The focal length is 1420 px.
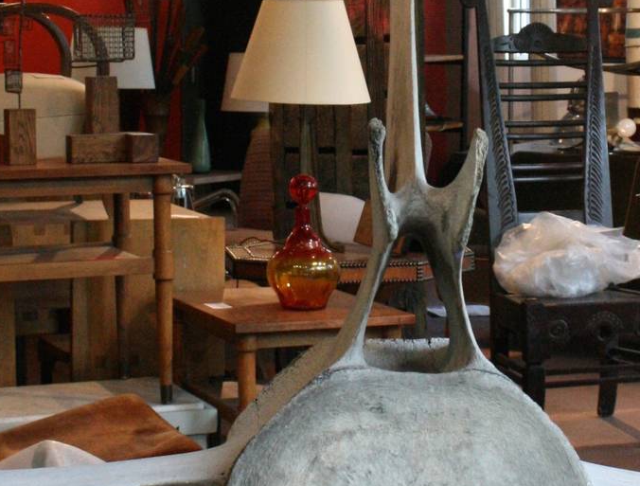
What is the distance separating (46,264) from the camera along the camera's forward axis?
11.7 feet

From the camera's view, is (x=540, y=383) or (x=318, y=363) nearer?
(x=318, y=363)

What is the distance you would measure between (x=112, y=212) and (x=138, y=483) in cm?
331

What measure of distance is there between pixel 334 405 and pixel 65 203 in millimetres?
3902

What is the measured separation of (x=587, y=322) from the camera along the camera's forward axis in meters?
4.29

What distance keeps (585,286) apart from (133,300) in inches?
54.3

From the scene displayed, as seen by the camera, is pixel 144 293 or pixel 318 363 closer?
pixel 318 363

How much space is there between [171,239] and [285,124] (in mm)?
1161

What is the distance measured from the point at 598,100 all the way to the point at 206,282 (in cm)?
162

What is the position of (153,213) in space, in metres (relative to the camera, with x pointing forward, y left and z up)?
(3.97, 0.46, 0.08)

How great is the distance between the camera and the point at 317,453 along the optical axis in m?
0.99

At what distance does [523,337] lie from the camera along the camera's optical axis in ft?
14.0

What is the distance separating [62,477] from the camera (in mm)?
1056

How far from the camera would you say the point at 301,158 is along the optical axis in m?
4.86

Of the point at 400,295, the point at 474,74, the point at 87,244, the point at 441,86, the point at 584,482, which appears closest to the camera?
the point at 584,482

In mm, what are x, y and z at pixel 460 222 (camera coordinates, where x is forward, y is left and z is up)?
(1015, -101, 15)

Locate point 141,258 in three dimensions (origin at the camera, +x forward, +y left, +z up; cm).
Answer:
(371, 46, -4)

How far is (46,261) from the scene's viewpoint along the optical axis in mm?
3606

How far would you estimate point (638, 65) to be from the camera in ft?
23.6

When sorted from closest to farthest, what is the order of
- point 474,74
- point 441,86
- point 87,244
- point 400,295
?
point 87,244
point 400,295
point 474,74
point 441,86

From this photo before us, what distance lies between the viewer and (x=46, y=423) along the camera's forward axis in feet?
10.1

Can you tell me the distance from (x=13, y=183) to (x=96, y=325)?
26.4 inches

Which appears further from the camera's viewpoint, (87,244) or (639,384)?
(639,384)
